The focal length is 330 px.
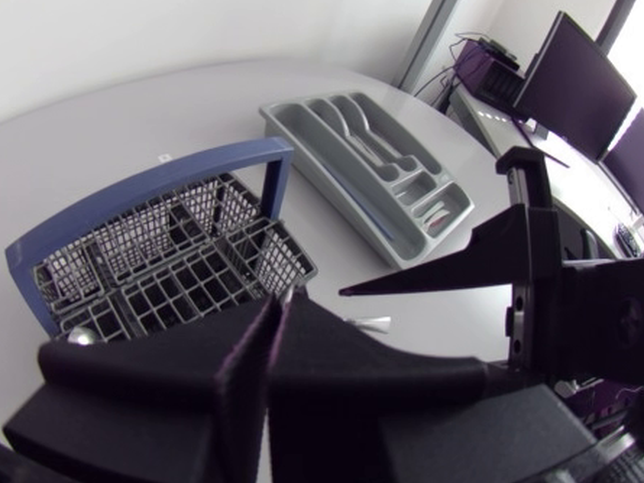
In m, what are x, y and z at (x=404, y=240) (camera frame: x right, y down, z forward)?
(0.132, 0.000, 0.513)

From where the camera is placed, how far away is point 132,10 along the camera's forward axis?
43.0cm

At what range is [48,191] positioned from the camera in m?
0.34

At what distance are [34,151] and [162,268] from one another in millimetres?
402

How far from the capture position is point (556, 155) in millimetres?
1194

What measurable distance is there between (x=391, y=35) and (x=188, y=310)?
1.25m

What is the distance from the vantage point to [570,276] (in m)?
0.11

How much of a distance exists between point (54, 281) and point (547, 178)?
0.33 metres

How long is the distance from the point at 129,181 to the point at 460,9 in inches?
69.47

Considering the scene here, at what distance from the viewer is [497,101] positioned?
3.893ft

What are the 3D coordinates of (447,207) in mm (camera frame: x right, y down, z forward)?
(250, -64, 614)

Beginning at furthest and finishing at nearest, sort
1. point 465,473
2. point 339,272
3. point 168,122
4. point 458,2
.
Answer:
point 458,2 > point 168,122 > point 339,272 > point 465,473

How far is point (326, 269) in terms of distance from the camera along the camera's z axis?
1.437 ft

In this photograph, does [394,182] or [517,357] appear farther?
[394,182]

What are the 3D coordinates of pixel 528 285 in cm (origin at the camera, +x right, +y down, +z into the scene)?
(9.2, 2.1, 12.4)

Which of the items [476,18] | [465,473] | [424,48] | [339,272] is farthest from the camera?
[476,18]

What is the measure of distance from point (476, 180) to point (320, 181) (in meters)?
0.46

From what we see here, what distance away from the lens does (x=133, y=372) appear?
4.0 centimetres

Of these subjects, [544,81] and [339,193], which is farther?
[544,81]

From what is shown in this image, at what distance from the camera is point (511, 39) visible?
1.56 meters

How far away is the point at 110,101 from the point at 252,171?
327 millimetres

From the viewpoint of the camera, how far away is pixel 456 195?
0.62 m
